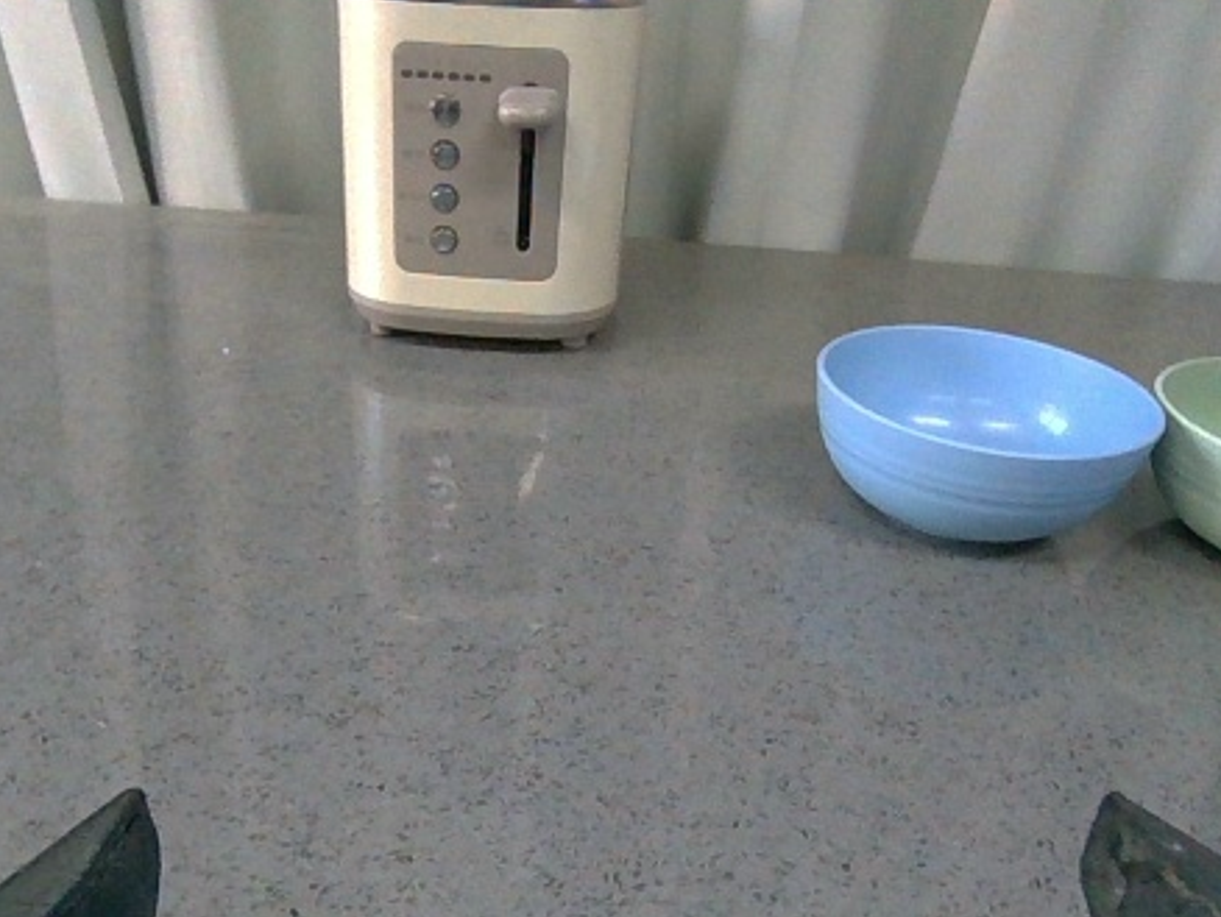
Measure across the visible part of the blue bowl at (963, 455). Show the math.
True span ~ 11.6 cm
Edges: (819, 416), (1146, 456)
Span in pixels = sqrt((1146 - 819)**2 + (456 - 416)**2) = 329 px
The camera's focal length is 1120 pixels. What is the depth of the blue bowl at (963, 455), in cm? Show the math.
Distance = focal length * true span / span in pixels = 1120 * 11.6 / 329 = 39.5 cm
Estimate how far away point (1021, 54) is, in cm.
72.0
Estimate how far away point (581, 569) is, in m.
0.42
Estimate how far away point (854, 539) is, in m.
0.44
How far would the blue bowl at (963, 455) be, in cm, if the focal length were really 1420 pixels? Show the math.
Distance = focal length * true span / span in pixels = 1420 * 11.6 / 329 = 50.1 cm
